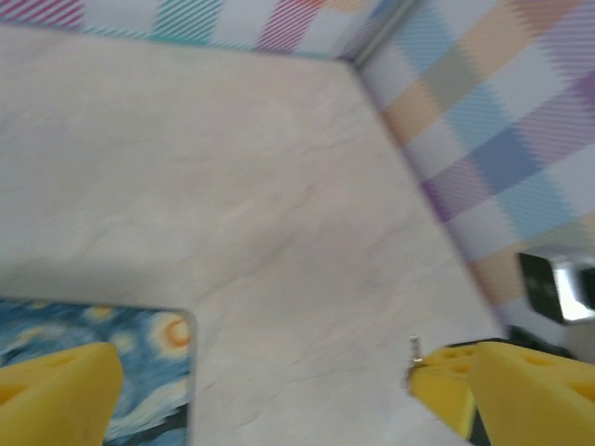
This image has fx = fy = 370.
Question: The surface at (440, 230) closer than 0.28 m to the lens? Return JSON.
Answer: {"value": false}

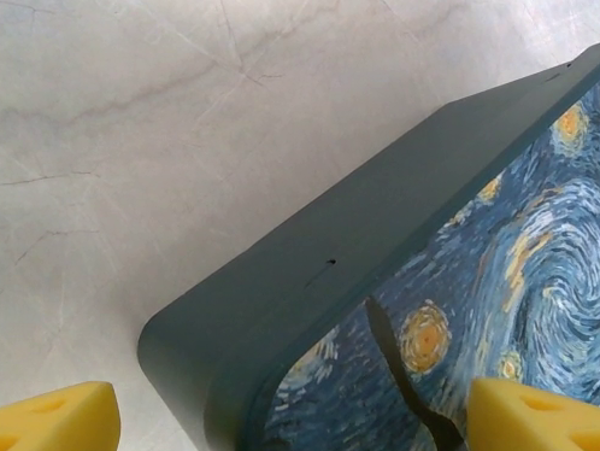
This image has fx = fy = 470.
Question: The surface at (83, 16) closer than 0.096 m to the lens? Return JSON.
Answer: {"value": false}

